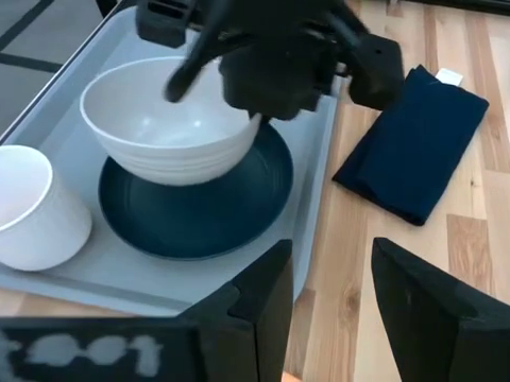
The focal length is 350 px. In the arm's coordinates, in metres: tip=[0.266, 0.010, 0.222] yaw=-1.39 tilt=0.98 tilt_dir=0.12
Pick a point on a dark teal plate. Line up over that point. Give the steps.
Dark teal plate: at (202, 207)
Going straight down, the gripper lands at: (297, 374)
Offset right in the image ≈ -0.102 m
Offset up in the image ≈ 0.153 m
Image right, in the arm's axes = (cos(yaw), sin(yaw)) = (cos(-1.39), sin(-1.39)) = (0.180, -0.984)
Image up, in the arm's axes = (-sin(yaw), cos(yaw)) = (0.984, 0.180)
Move = offset right × image right + offset up × image up = -0.102 × (0.180, -0.984) + 0.153 × (0.984, 0.180) = (0.132, 0.128) m
Target = tip + move = (0.266, 0.010) + (0.132, 0.128) = (0.398, 0.138) m
Distance to move = √(0.132² + 0.128²) = 0.184 m
Already lined up (within 0.02 m)? 0.184 ≥ 0.02, so no
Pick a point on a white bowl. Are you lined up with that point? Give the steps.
White bowl: at (170, 121)
Going straight down, the gripper lands at: (297, 374)
Offset right in the image ≈ -0.130 m
Offset up in the image ≈ 0.204 m
Image right, in the arm's axes = (cos(yaw), sin(yaw)) = (cos(-1.39), sin(-1.39)) = (0.180, -0.984)
Image up, in the arm's axes = (-sin(yaw), cos(yaw)) = (0.984, 0.180)
Move = offset right × image right + offset up × image up = -0.130 × (0.180, -0.984) + 0.204 × (0.984, 0.180) = (0.177, 0.165) m
Target = tip + move = (0.266, 0.010) + (0.177, 0.165) = (0.443, 0.175) m
Distance to move = √(0.177² + 0.165²) = 0.242 m
Lined up (within 0.02 m)? 0.242 ≥ 0.02, so no
